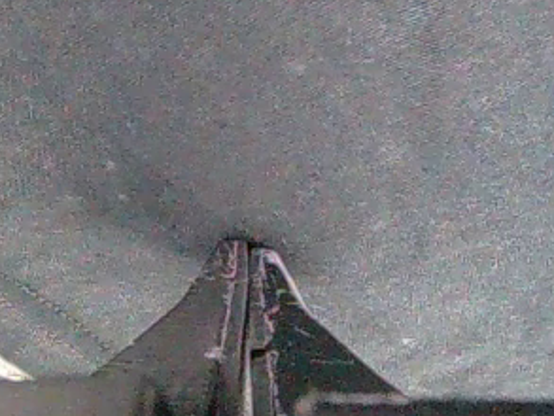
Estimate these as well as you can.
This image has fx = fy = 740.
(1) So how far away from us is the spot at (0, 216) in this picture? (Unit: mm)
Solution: ~145 millimeters.
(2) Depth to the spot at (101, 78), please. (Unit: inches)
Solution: ~4.8 inches.
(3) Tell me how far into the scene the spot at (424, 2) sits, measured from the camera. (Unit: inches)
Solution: ~4.3 inches.
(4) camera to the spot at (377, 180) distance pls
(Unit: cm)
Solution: ~13.5 centimeters.
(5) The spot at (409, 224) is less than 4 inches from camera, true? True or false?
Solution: False.
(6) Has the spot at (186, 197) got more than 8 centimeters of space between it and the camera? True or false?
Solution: True.
